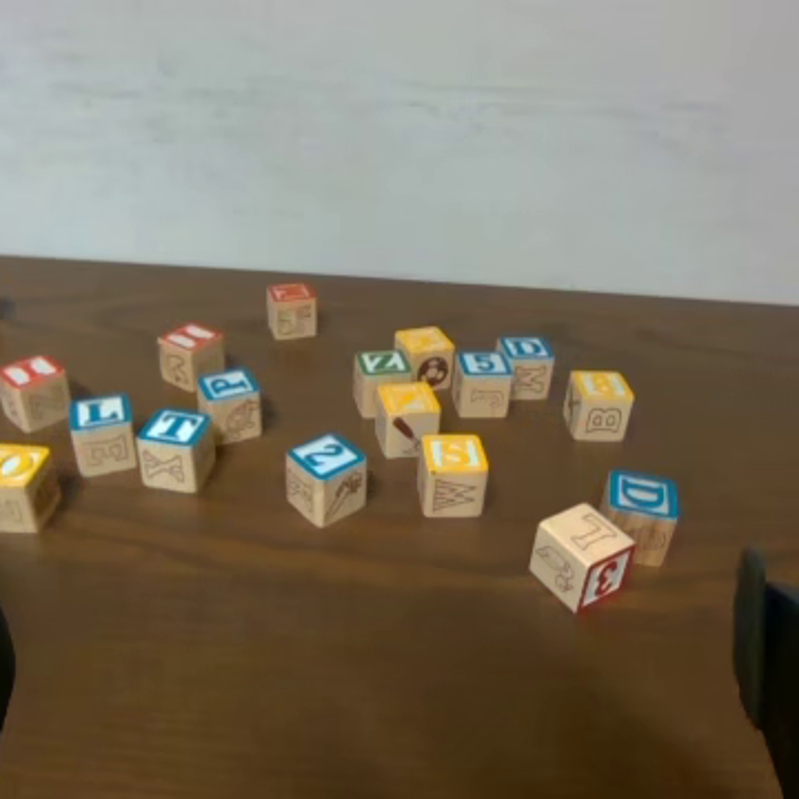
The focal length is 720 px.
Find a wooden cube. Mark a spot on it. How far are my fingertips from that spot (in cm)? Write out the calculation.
Where the fingertips would meet: pixel (366, 661), depth: about 9.5 cm
Wooden cube: pixel (580, 562), depth: about 30.0 cm
Forward = object depth - fingertip depth = 30.0 - 9.5 = 20.5 cm
Right of the fingertips: about 8.9 cm
Down from the fingertips: about 3.4 cm
Total distance = sqrt(forward^2 + right^2 + down^2) = sqrt(20.5^2 + 8.9^2 + 3.4^2) = 22.6 cm
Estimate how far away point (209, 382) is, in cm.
40.2
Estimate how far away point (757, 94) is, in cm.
52.3
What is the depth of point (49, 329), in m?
0.520
